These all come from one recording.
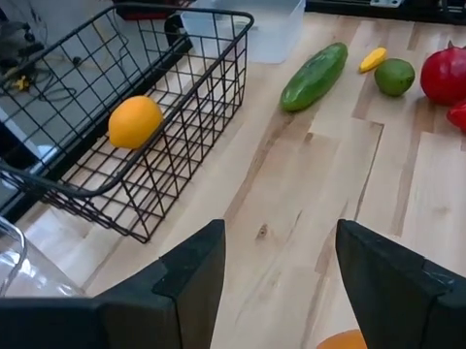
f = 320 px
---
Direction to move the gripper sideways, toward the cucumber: right.
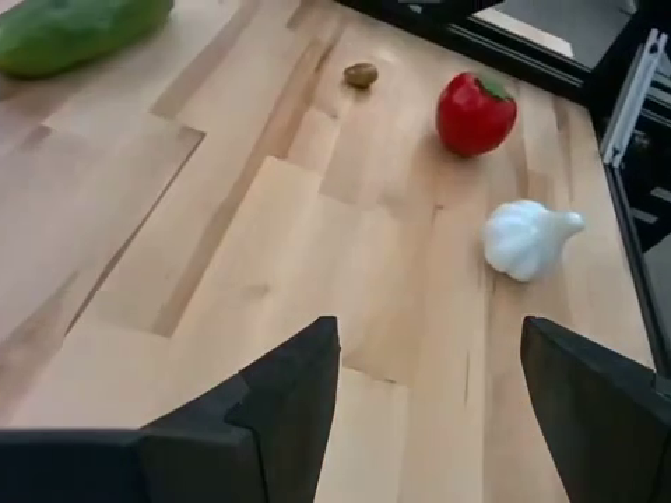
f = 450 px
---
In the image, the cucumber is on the left.
